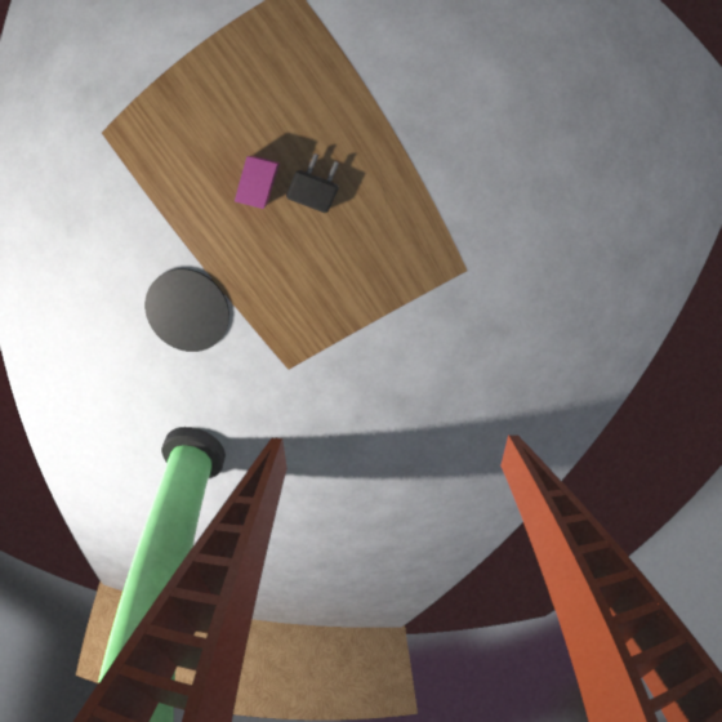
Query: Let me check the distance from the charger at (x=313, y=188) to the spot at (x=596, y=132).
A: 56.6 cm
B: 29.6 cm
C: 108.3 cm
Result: B: 29.6 cm
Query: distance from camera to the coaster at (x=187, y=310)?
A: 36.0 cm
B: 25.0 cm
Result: A: 36.0 cm
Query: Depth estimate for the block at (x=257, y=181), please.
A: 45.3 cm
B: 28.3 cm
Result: B: 28.3 cm
